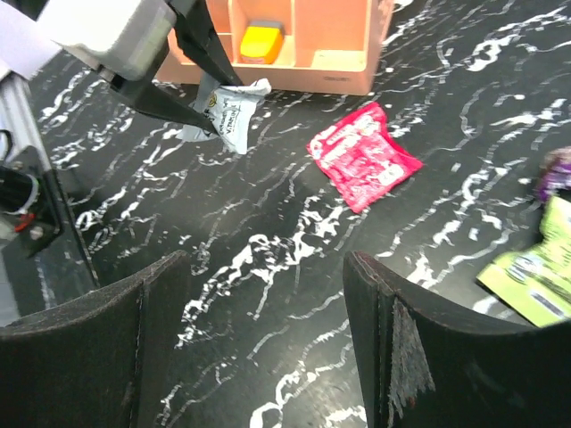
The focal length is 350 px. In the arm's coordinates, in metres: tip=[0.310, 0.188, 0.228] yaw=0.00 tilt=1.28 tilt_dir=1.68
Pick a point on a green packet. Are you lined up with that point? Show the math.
Green packet: at (530, 278)
Going straight down, the gripper lands at: (348, 311)
Offset right in the image: about 0.152 m
Offset up in the image: about 0.016 m
Image right, in the arm's axes = (cos(yaw), sin(yaw)) = (cos(0.00), sin(0.00)) = (1.000, 0.000)
Image up, in the arm's axes = (-sin(yaw), cos(yaw)) = (0.000, 1.000)
Move = offset right * image right + offset up * image up = 0.152 * (1.000, 0.000) + 0.016 * (0.000, 1.000) = (0.152, 0.016) m
Target = tip + move = (0.310, 0.188) + (0.152, 0.016) = (0.462, 0.204) m
Distance to move = sqrt(0.152^2 + 0.016^2) = 0.153 m
Lined up (within 0.02 m)? 0.153 >= 0.02, so no
